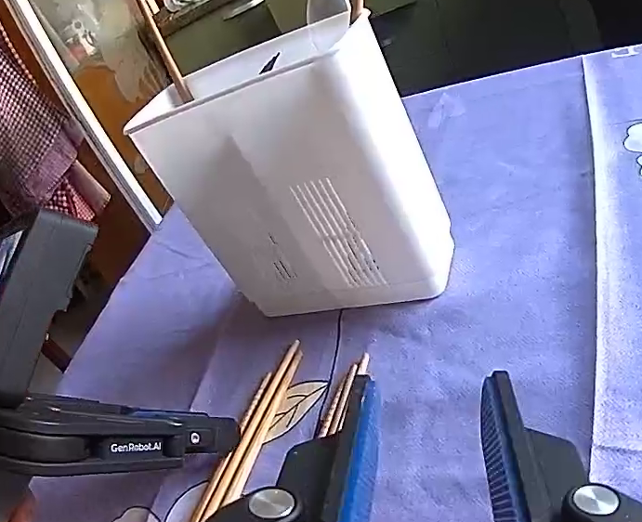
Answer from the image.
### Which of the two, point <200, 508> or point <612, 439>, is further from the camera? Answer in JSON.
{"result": "point <200, 508>"}

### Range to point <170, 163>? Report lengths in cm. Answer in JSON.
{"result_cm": 30.6}

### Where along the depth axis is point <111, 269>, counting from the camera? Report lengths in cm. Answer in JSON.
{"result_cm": 159.8}

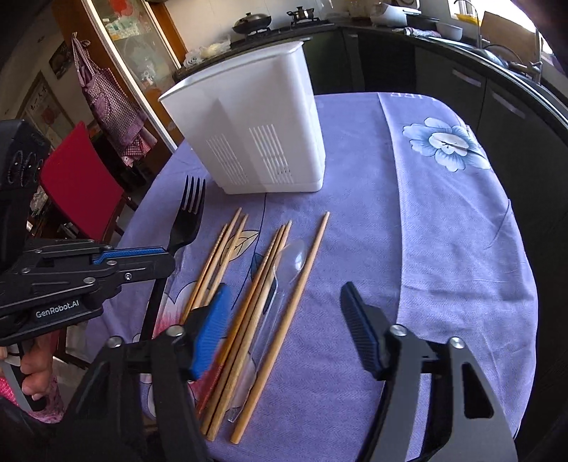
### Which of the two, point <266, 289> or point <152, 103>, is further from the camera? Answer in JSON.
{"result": "point <152, 103>"}

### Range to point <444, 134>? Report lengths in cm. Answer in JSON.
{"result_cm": 24.2}

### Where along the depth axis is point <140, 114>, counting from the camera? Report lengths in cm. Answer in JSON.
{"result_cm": 90.4}

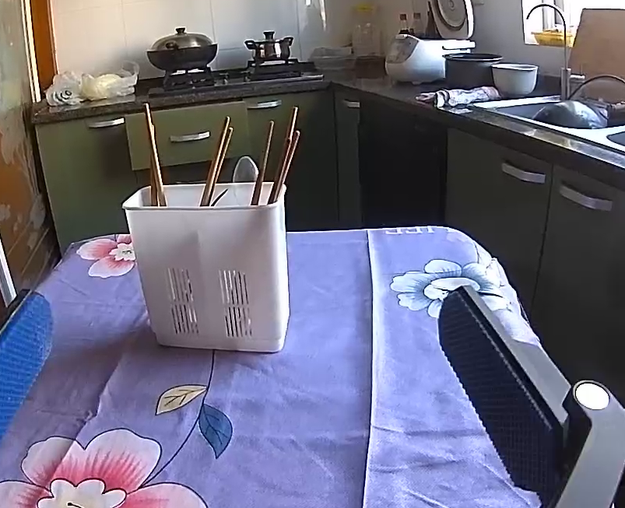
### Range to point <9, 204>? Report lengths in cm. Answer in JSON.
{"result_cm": 141.0}

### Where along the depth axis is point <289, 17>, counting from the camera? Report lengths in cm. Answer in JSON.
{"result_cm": 227.6}

